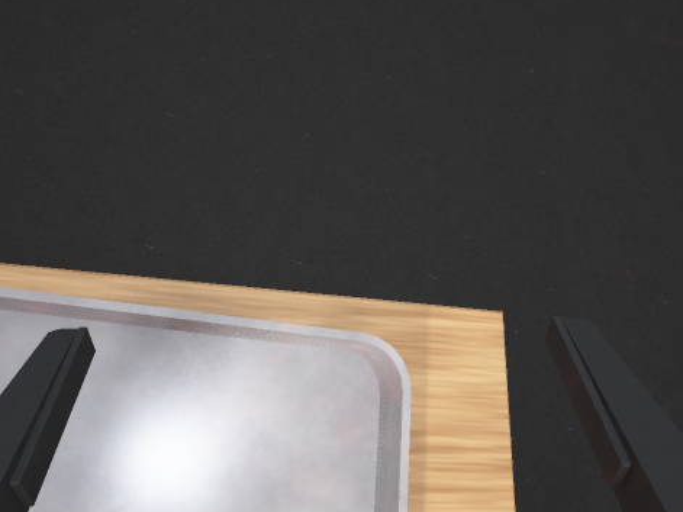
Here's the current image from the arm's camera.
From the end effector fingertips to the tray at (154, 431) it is 26 cm.
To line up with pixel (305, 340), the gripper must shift left.
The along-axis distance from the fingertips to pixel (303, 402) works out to 14 cm.
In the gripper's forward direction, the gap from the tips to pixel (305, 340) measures 16 cm.
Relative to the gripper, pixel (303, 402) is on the left.
